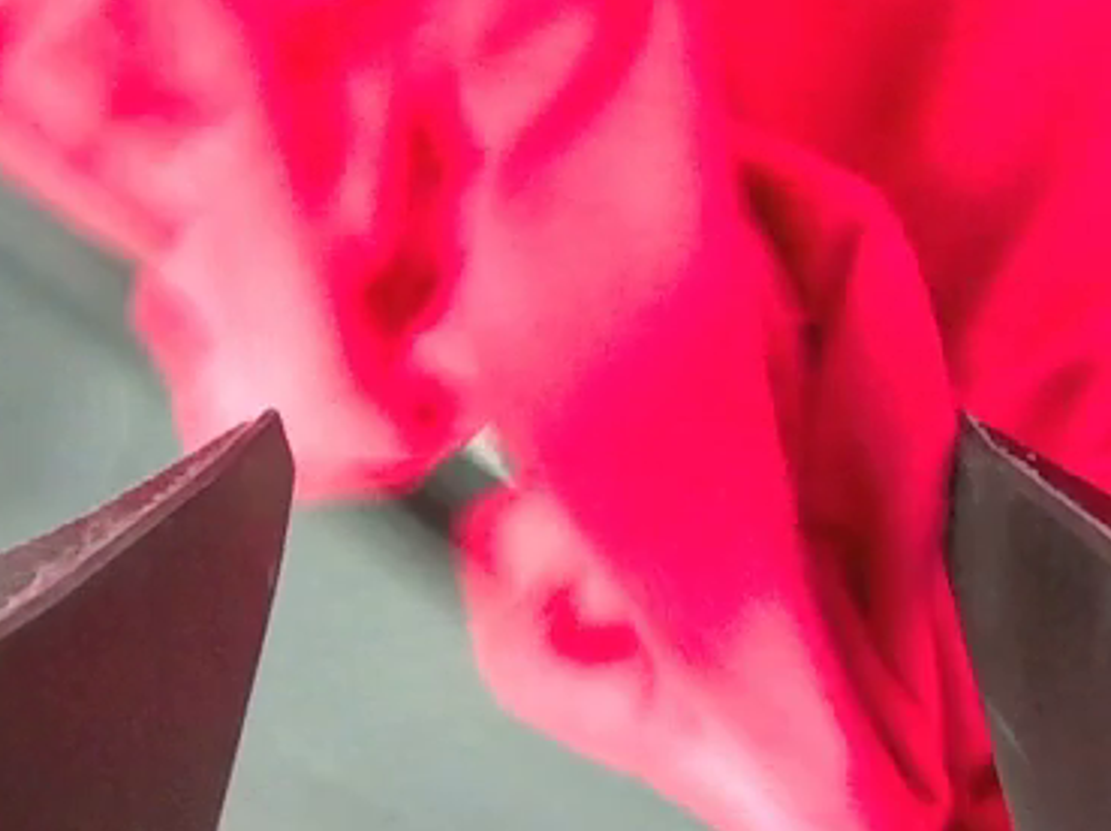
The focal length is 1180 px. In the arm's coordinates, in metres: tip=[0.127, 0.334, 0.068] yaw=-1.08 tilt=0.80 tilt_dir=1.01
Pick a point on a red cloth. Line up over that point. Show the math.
Red cloth: pixel (1028, 4)
Spot straight below the gripper: (687, 399)
Gap right in the picture ≈ 0.039 m
Gap up in the picture ≈ 0.056 m
Picture right, in the arm's axes = (cos(yaw), sin(yaw)) = (cos(-1.08), sin(-1.08)) = (0.471, -0.882)
Picture up, in the arm's axes = (-sin(yaw), cos(yaw)) = (0.882, 0.471)
Move = gap right × picture right + gap up × picture up = 0.039 × (0.471, -0.882) + 0.056 × (0.882, 0.471) = (0.068, -0.008) m
Target = tip + move = (0.127, 0.334) + (0.068, -0.008) = (0.195, 0.326) m
Distance to move = √(0.068² + (-0.008)²) = 0.068 m
Lined up before moving (within 0.02 m)? 0.068 ≥ 0.02, so no
